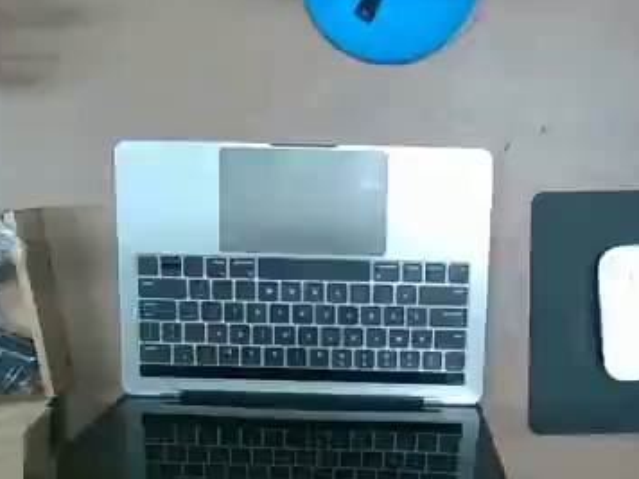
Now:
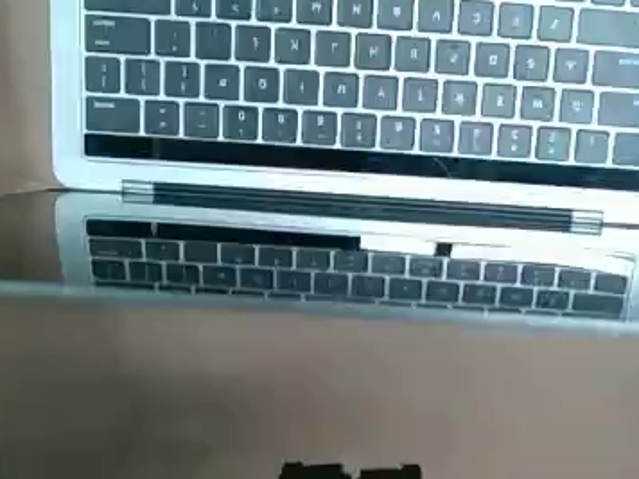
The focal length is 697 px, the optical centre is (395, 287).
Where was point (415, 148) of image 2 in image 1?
[329, 365]
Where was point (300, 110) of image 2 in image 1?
[262, 347]
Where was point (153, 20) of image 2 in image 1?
[177, 301]
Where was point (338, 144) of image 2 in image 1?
[285, 365]
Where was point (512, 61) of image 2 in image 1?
[382, 316]
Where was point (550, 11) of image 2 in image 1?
[402, 288]
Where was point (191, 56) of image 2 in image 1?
[199, 320]
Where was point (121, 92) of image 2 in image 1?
[160, 340]
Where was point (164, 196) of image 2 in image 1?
[186, 398]
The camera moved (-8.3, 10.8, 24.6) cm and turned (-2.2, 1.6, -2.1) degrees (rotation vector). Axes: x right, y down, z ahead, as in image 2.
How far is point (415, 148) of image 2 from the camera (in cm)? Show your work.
Same point in image 1: (329, 365)
Lens distortion: small
Without the rotation = (329, 365) rotated by (2.2, -1.6, 2.1) degrees = (307, 335)
Disparity in y = 335 − 148 = 187 px
Pixels from centre = 335 − 287 = 48 px
Depth = (focal length × move down − pixels from centre × move ahead) / disparity = (697 × 10.8 − 48 × 24.6) / 187 = (7527.6 − 1180.8) / 187 = 6346.8 / 187 = 33.9 cm
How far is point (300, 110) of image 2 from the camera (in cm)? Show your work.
Same point in image 1: (262, 347)
Lens distortion: small
Without the rotation = (262, 347) rotated by (2.2, -1.6, 2.1) degrees = (240, 315)
Disparity in y = 315 − 110 = 205 px
Pixels from centre = 315 − 287 = 28 px
Depth = (focal length × move down − pixels from centre × move ahead) / disparity = (697 × 10.8 − 28 × 24.6) / 205 = (7527.6 − 688.8) / 205 = 6838.8 / 205 = 33.4 cm
